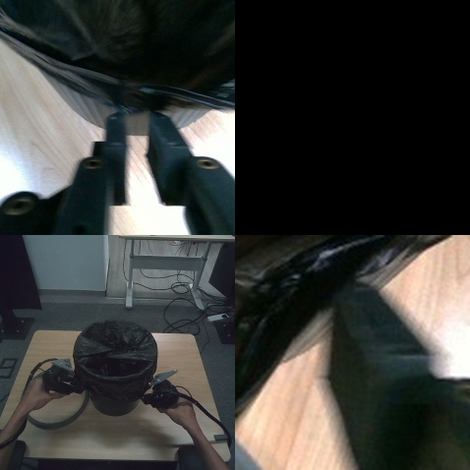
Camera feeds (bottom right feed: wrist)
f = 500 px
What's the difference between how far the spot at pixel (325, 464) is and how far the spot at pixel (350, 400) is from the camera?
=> About 13.4cm.
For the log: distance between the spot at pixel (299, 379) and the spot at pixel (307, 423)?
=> About 2.1cm.
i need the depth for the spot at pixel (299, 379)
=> About 23.7cm.
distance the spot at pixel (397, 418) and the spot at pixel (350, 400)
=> About 1.3cm.
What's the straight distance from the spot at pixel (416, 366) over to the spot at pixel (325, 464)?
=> About 15.2cm.
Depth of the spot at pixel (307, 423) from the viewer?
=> About 23.2cm.
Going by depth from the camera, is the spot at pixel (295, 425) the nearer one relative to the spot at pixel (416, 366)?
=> No.
